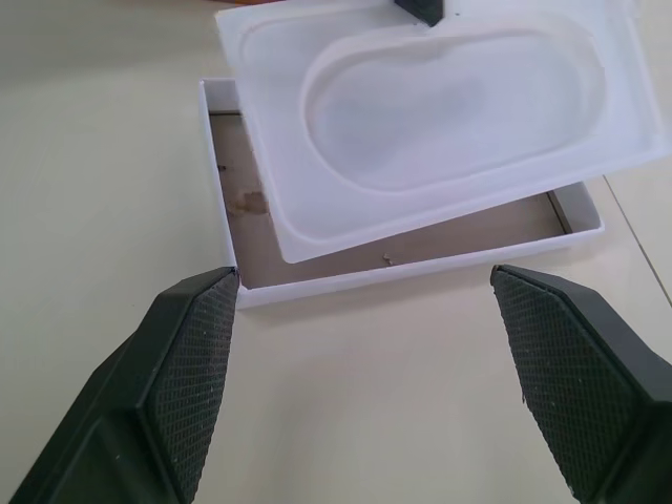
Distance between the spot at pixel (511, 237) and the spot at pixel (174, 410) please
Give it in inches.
Around 7 in, point to point.
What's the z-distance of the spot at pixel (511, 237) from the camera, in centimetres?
Looks like 20 cm.
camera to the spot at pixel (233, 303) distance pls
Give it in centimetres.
10 cm or so.
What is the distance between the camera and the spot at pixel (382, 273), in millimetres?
Somewhere near 172 mm.
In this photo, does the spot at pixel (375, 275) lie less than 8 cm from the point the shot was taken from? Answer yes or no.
no
